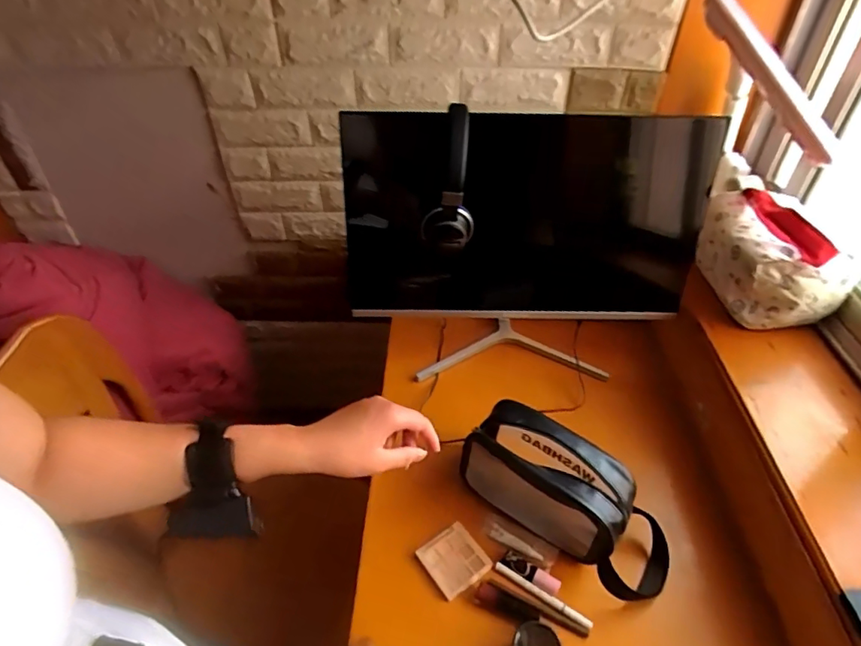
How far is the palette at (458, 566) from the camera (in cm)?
64.7
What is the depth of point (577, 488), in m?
0.592
